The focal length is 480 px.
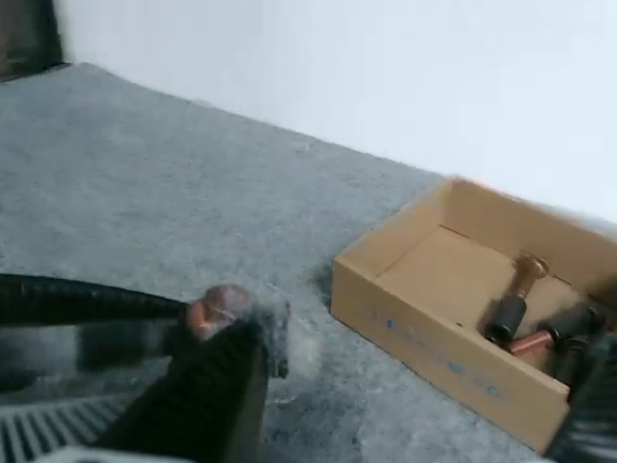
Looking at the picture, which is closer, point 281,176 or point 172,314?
point 172,314

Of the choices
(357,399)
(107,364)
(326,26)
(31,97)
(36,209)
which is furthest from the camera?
(31,97)

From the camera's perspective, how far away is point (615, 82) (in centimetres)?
41.2

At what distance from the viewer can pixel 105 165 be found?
518 mm

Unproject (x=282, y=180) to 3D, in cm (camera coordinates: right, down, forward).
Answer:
(-2.7, -5.4, 50.2)

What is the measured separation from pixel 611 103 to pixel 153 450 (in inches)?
18.71

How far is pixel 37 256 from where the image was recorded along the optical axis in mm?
386

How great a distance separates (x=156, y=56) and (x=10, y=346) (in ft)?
2.250

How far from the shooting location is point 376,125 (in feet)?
1.863

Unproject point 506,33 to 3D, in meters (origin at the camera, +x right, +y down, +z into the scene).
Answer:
(0.184, -0.184, 0.439)

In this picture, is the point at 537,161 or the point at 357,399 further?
the point at 537,161

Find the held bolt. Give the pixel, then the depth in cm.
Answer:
(218, 312), 12.4 cm

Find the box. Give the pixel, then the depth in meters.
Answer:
(431, 334), 0.268 meters

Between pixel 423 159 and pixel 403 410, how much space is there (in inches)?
13.48

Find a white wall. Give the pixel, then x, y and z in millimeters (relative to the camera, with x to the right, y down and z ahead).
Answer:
(401, 51), at (99, -191, 508)

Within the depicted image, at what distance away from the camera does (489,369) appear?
0.251m

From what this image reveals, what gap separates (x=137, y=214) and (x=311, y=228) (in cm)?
15.4

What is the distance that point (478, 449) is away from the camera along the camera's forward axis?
0.257 m

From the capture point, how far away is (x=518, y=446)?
26.1 centimetres

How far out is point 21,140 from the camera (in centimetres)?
56.8
